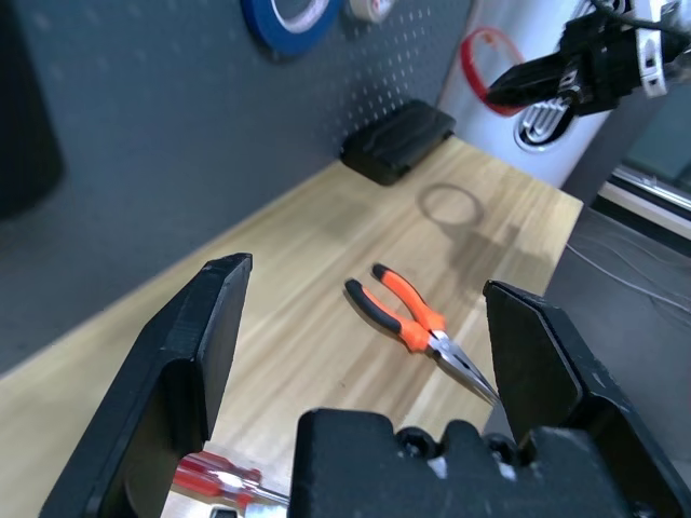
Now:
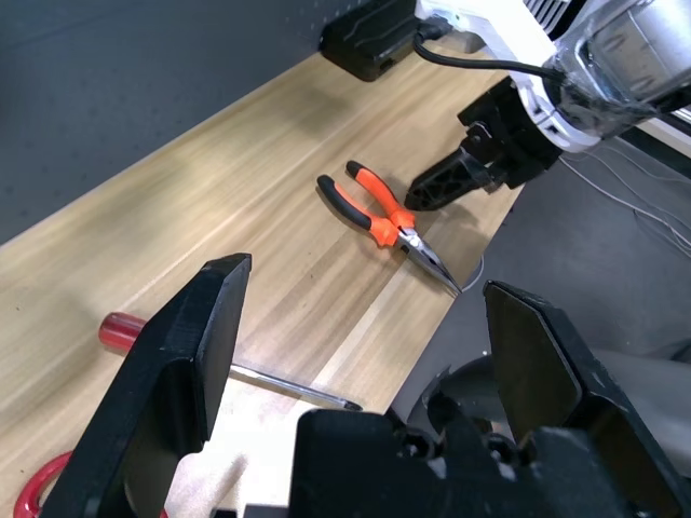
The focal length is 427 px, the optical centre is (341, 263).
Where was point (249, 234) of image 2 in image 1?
[279, 339]
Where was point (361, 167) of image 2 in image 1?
[386, 269]
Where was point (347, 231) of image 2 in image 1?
[376, 336]
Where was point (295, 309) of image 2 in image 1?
hidden
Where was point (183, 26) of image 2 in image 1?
[221, 147]
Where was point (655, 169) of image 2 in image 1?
[665, 255]
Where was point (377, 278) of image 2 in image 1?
[410, 387]
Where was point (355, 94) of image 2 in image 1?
[376, 198]
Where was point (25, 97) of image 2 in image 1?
[76, 218]
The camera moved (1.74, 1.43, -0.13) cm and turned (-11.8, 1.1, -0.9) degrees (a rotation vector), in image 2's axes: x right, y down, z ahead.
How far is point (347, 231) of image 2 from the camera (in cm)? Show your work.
Same point in image 1: (376, 336)
Lens distortion: small
Corrected for the turn = (376, 336) rotated by (11.8, -1.1, 0.9) degrees = (367, 248)
Shift in x = 367 − 347 = 20 px
Pixels from centre = 367 − 341 = 26 px
Depth = (focal length × move right − pixels from centre × move ahead) / shift = (427 × 1.74 − 26 × (-0.13)) / 20 = (742.98 − (-3.38)) / 20 = 746.36 / 20 = 37.3 cm
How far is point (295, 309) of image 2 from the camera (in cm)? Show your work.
Same point in image 1: hidden, so can't triangulate
Estimated depth ≈ 32.2 cm
